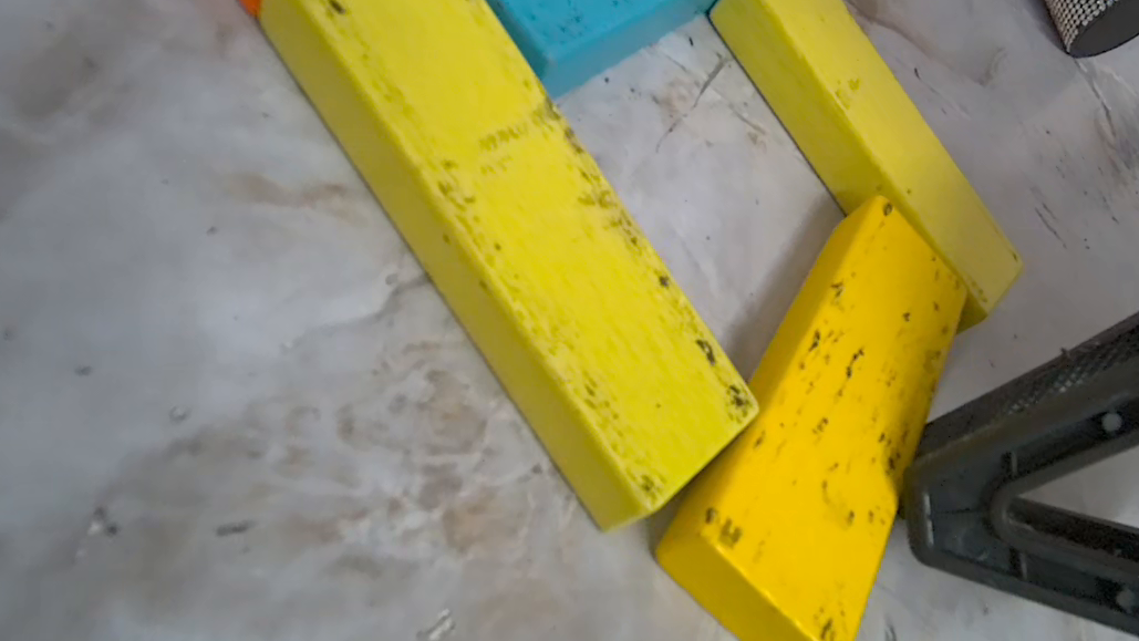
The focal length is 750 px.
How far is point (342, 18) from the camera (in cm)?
10.3
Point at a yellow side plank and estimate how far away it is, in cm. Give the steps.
Location: (393, 43)
Endpoints: (419, 260), (582, 150)
Span in pixels = sqrt((582 - 419)^2 + (260 - 150)^2) = 197 px
Actual span: about 3.0 cm
Depth = focal length * actual span / span in pixels = 750 * 3.0 / 197 = 11.4 cm
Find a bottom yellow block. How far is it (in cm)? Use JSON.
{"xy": [777, 537], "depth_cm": 11.0}
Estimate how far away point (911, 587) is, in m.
0.142
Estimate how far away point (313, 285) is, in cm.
10.2
